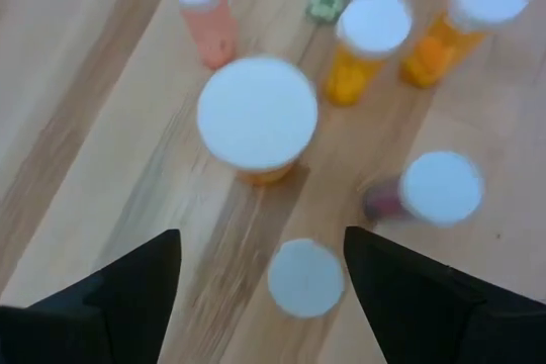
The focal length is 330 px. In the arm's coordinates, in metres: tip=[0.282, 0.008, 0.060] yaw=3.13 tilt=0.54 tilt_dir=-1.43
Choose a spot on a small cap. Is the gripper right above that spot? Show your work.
Small cap: pixel (306, 278)
Going straight down, the gripper lands at: (260, 244)
Error right in the image ≈ 0.016 m
Error up in the image ≈ -0.013 m
Image right, in the arm's axes = (cos(yaw), sin(yaw)) = (cos(3.13), sin(3.13)) = (-1.000, 0.012)
Image up, in the arm's axes = (-sin(yaw), cos(yaw)) = (-0.012, -1.000)
Move = error right * image right + error up * image up = 0.016 * (-1.000, 0.012) + (-0.013) * (-0.012, -1.000) = (-0.016, 0.013) m
Target = tip + move = (0.282, 0.008) + (-0.016, 0.013) = (0.266, 0.021) m
Length of the move = sqrt((-0.016)^2 + 0.013^2) = 0.021 m
Lined up (within 0.02 m)? 0.021 >= 0.02, so no
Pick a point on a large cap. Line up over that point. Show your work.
Large cap: pixel (257, 111)
Going straight down, the gripper lands at: (260, 244)
Error right in the image ≈ -0.001 m
Error up in the image ≈ 0.049 m
Image right, in the arm's axes = (cos(yaw), sin(yaw)) = (cos(3.13), sin(3.13)) = (-1.000, 0.012)
Image up, in the arm's axes = (-sin(yaw), cos(yaw)) = (-0.012, -1.000)
Move = error right * image right + error up * image up = -0.001 * (-1.000, 0.012) + 0.049 * (-0.012, -1.000) = (0.000, -0.049) m
Target = tip + move = (0.282, 0.008) + (0.000, -0.049) = (0.282, -0.041) m
Length of the move = sqrt(0.000^2 + (-0.049)^2) = 0.049 m
Lined up to begin with (within 0.02 m)? 0.049 >= 0.02, so no
